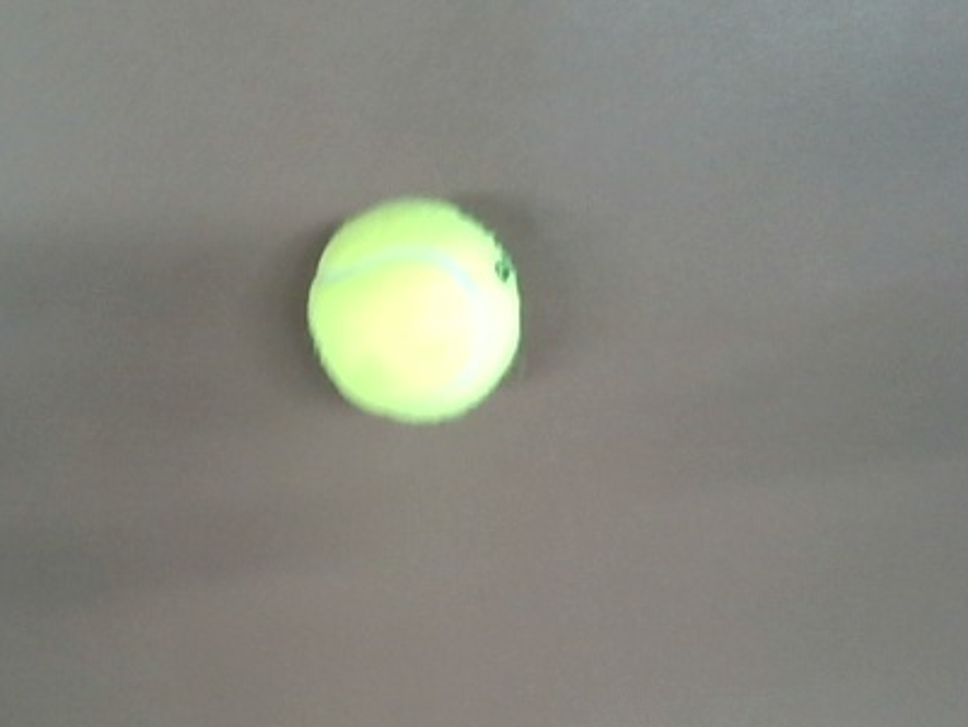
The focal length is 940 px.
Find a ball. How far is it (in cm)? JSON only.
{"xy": [413, 295], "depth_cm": 28.3}
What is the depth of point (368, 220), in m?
0.301
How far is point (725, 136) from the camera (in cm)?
30.3
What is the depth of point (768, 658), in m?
0.378
